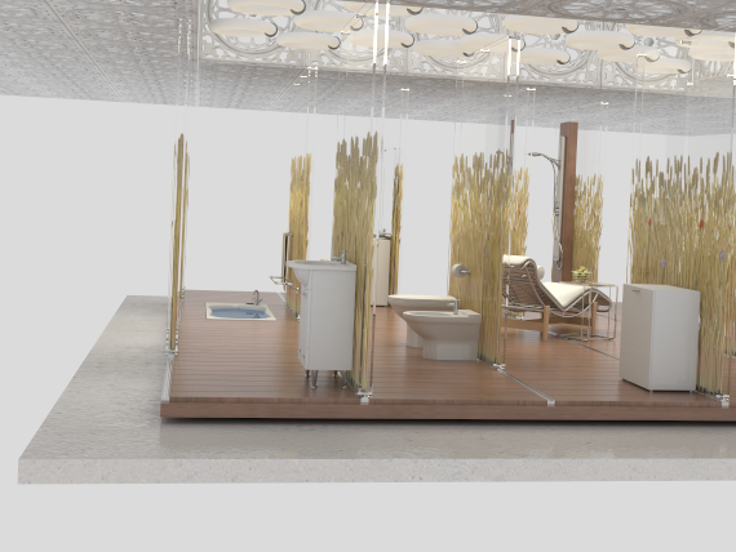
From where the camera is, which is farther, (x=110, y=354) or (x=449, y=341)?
(x=110, y=354)

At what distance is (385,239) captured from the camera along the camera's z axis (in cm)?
1392

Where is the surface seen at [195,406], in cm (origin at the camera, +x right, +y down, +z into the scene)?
(-106, 81, 721)

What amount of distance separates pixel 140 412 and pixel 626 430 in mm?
3185

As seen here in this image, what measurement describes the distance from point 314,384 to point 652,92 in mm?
3684

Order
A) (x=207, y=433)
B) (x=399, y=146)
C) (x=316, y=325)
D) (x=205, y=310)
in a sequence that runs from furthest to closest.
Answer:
(x=399, y=146)
(x=205, y=310)
(x=316, y=325)
(x=207, y=433)

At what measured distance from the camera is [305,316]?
784cm

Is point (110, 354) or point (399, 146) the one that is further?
point (399, 146)

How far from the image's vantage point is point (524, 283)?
36.0ft

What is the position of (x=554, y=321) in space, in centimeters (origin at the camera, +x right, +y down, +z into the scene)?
(190, 47, 1160)

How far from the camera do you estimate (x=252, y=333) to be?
1063 cm

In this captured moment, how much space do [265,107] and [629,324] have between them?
1252 cm

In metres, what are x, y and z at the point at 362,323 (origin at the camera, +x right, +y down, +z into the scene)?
(-0.03, 0.30, 7.37)

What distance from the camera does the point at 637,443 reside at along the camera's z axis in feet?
23.4

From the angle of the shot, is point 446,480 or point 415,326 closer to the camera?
point 446,480

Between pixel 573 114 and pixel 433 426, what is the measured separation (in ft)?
27.4

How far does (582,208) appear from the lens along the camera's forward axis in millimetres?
14398

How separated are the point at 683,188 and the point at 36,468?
4.96 meters

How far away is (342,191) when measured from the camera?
8.54 meters

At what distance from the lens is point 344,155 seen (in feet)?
28.0

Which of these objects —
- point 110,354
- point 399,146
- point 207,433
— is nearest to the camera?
point 207,433

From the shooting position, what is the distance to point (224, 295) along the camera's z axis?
1434cm

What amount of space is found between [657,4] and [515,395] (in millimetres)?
3015
